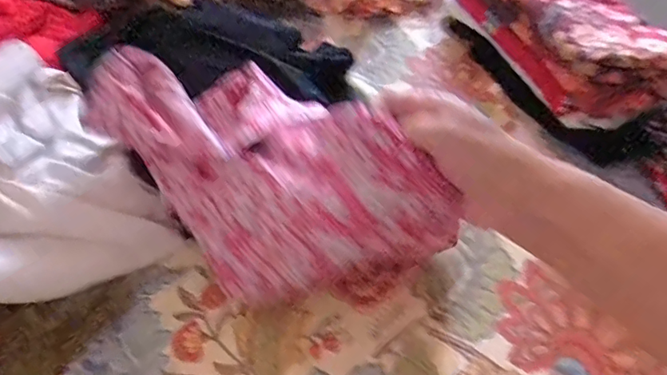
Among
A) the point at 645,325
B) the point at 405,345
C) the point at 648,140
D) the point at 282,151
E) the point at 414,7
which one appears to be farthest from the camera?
the point at 414,7

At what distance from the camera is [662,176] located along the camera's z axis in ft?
1.800

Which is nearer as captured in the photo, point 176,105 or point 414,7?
point 176,105

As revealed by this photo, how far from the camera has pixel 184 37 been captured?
62.8 cm

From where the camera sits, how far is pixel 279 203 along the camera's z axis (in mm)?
376

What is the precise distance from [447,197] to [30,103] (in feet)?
1.323

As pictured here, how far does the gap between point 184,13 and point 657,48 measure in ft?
1.748

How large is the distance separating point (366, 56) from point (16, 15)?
422 mm

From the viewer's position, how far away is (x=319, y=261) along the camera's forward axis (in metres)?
0.372

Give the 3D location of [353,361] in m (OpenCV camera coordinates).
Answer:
(0.017, 0.148, 0.444)

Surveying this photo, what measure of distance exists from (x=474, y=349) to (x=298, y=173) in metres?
0.224

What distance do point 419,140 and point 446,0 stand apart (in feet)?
1.496

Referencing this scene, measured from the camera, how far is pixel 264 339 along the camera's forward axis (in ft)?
1.485

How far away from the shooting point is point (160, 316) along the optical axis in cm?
45.5

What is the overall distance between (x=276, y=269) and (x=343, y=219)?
0.071m

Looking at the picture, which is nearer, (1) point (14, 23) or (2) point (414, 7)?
(1) point (14, 23)

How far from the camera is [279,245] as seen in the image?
38.1 cm

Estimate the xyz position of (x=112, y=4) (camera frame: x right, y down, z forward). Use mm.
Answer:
(-272, -225, 639)

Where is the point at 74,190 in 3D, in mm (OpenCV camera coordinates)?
(-226, 3, 454)

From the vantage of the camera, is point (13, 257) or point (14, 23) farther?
point (14, 23)

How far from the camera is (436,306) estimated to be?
48.1 centimetres

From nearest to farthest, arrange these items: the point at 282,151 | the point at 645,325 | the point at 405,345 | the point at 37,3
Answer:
1. the point at 645,325
2. the point at 282,151
3. the point at 405,345
4. the point at 37,3

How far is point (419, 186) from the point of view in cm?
35.7
